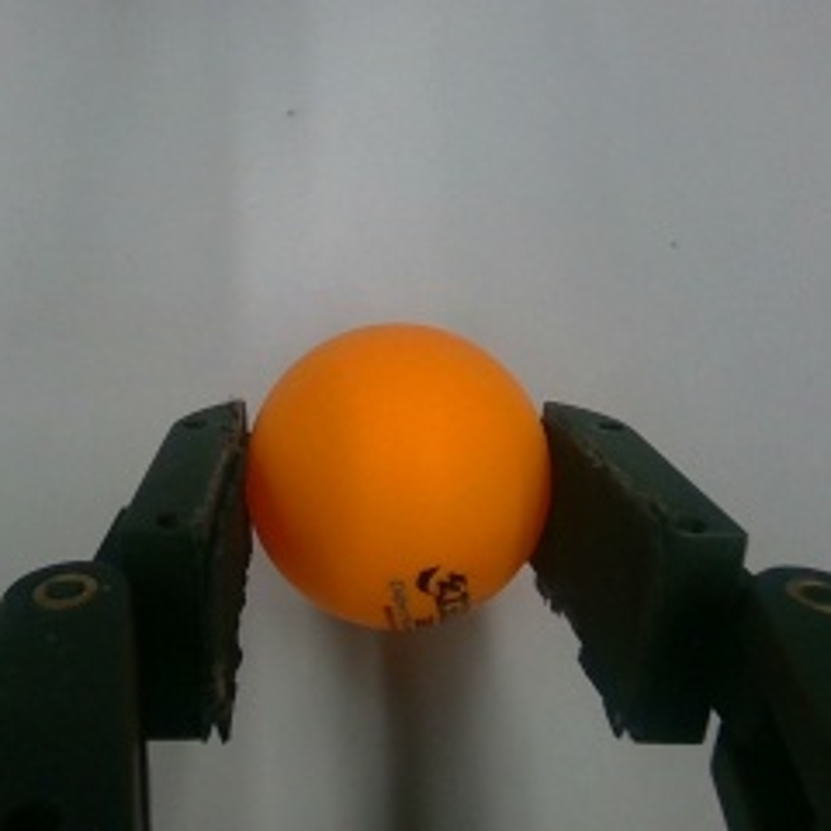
is the orange ball seen at (396, 448) thinner than 8.1cm across
yes
Checking: how far is the orange ball seen at (396, 448) from my camera right now in centimeters? Tell me briefly.
8cm from the camera.
